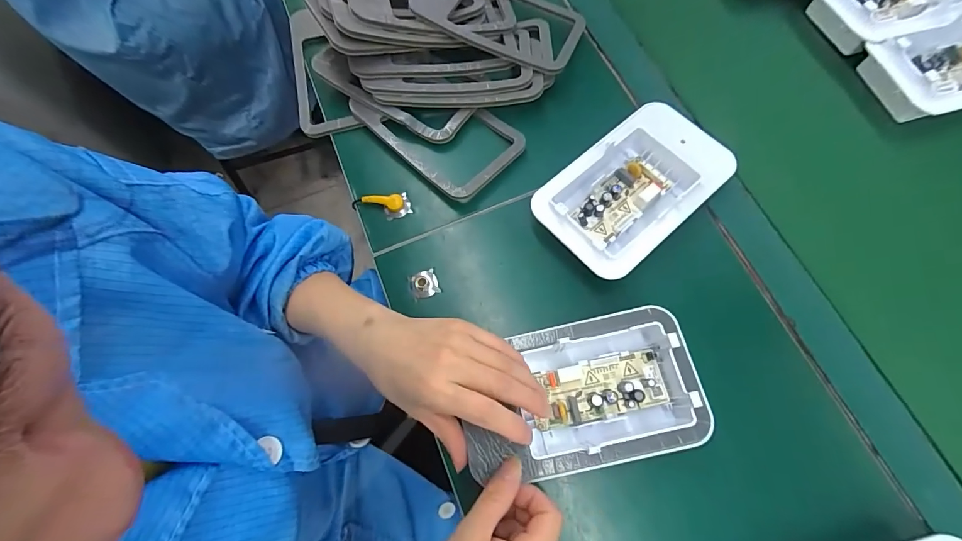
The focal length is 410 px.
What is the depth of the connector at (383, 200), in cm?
38.1
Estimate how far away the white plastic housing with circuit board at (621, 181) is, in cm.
36.2
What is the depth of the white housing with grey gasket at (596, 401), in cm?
30.7
